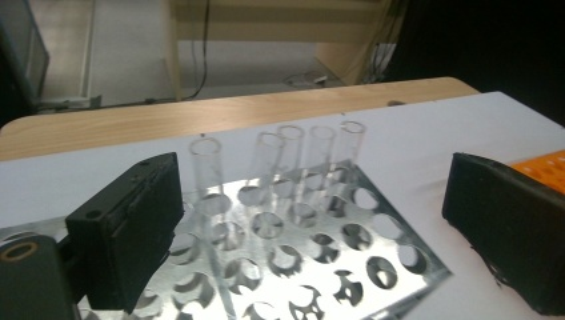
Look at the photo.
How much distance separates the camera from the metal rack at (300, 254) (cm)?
15.5 centimetres

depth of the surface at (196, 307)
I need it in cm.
12.7 centimetres

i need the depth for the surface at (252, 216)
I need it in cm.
16.9 centimetres

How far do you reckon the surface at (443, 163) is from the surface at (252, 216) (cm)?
29.7 centimetres

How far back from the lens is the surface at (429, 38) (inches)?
51.9 inches

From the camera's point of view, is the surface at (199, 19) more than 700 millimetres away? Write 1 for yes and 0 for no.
1

